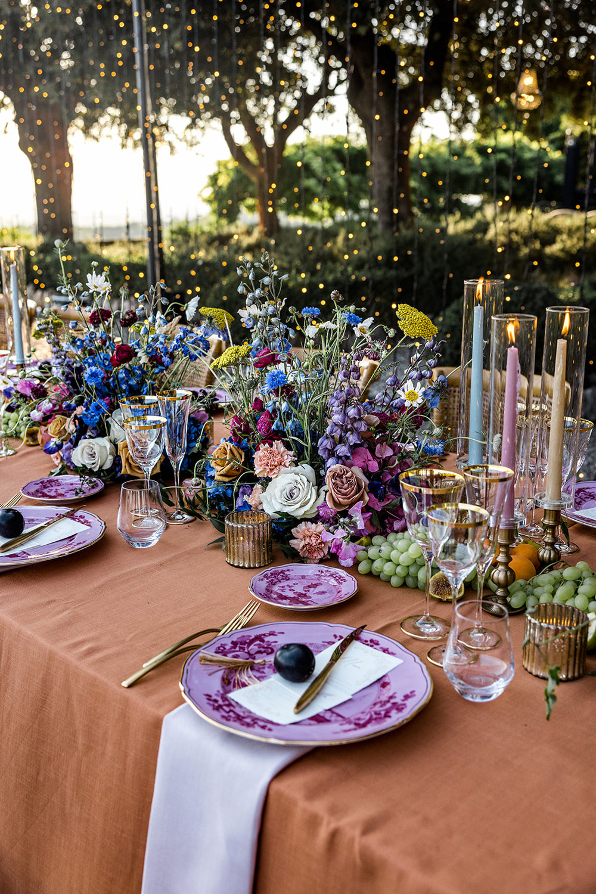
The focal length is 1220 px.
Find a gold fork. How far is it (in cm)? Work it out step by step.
Location: (180, 651)
Opposite edges: (123, 681), (258, 606)
Apparent size = √((258 − 123)² + (681 − 606)²) = 154 px
Real size ≈ 17.1 cm
Depth = focal length × real size / apparent size = 1220 × 17.1 / 154 = 135.5 cm
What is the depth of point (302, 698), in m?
1.179
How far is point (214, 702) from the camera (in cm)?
118.1
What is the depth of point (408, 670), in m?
1.236
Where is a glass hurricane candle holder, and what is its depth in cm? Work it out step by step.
Location: (511, 402)
Opposite edges: (511, 527), (513, 314)
Apparent size = √((513 − 511)² + (527 − 314)²) = 213 px
Real size ≈ 25.1 cm
Depth = focal length × real size / apparent size = 1220 × 25.1 / 213 = 143.8 cm
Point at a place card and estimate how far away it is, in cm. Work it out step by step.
Location: (329, 697)
Opposite edges: (245, 707), (400, 659)
Apparent size = √((400 − 245)² + (707 − 659)²) = 162 px
Real size ≈ 16.2 cm
Depth = focal length × real size / apparent size = 1220 × 16.2 / 162 = 122.0 cm
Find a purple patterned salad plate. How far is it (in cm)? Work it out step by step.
Location: (326, 723)
Opposite edges: (182, 679), (430, 695)
Apparent size = √((430 − 182)² + (695 − 679)²) = 249 px
Real size ≈ 24.3 cm
Depth = focal length × real size / apparent size = 1220 × 24.3 / 249 = 119.1 cm
